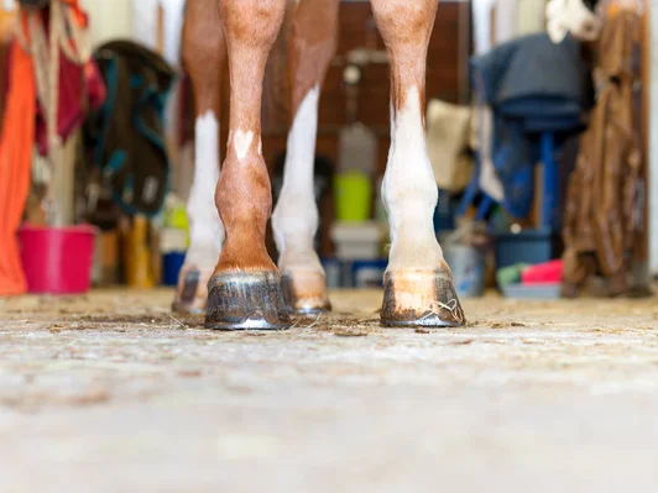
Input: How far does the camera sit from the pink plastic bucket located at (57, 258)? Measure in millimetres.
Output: ~4609 mm
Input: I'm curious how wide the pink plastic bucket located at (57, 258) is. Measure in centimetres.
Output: ~25.1 cm
